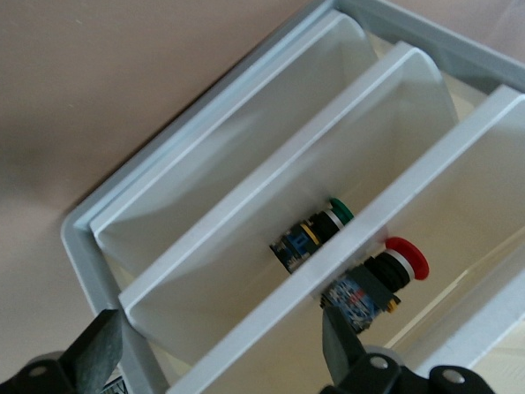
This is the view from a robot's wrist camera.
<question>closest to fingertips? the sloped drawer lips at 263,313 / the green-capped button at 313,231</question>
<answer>The sloped drawer lips</answer>
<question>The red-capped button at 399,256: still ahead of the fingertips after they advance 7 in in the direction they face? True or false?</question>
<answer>False</answer>
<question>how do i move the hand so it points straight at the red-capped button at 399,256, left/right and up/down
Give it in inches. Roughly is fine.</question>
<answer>Right 5 in and up 0 in</answer>
